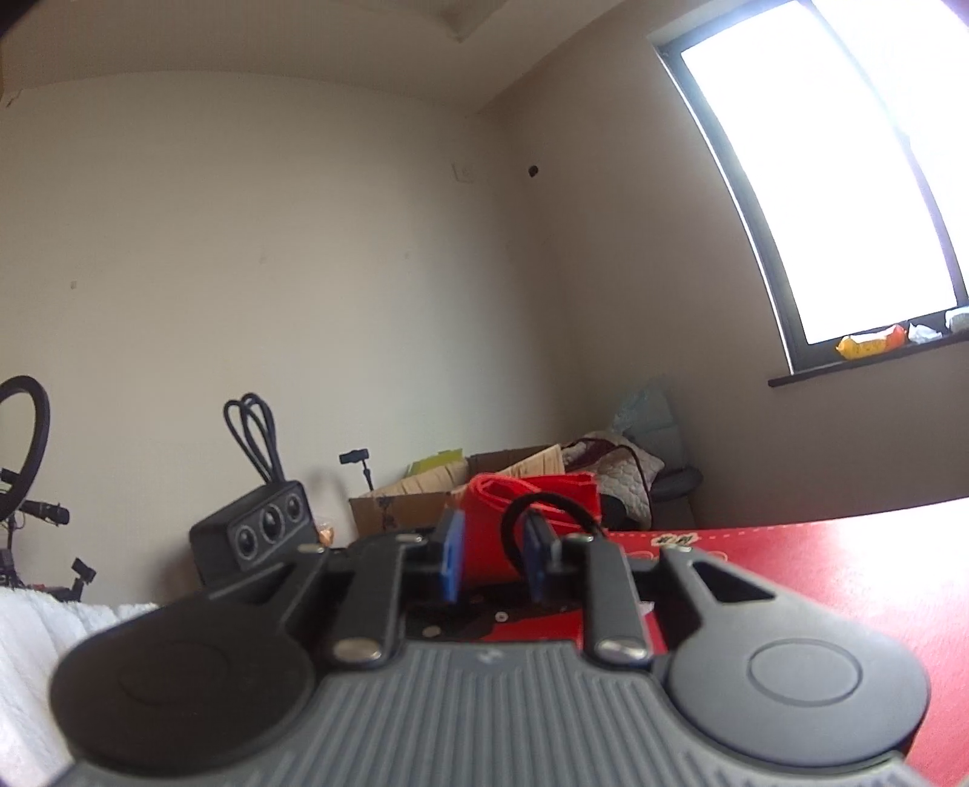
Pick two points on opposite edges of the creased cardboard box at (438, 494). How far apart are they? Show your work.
True size ≈ 34.0 cm
Endpoints: (355, 523), (561, 452)
Apparent size = √((561 − 355)² + (523 − 452)²) = 218 px
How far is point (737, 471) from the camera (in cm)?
140.2
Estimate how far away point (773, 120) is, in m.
1.215
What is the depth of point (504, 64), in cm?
157.5
